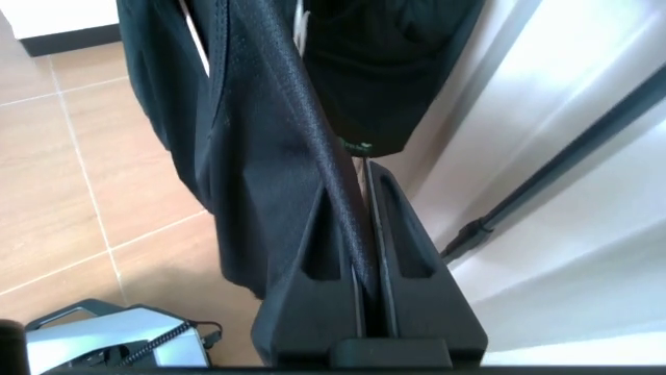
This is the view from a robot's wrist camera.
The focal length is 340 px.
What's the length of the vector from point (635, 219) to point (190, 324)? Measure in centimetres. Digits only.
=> 99.3
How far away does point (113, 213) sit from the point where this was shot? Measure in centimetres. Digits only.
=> 121.1
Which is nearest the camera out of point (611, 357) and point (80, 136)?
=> point (611, 357)
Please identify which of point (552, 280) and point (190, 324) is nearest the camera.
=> point (552, 280)
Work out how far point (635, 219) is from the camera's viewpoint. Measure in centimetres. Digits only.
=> 50.9
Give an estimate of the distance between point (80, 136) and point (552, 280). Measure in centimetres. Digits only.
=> 165.0
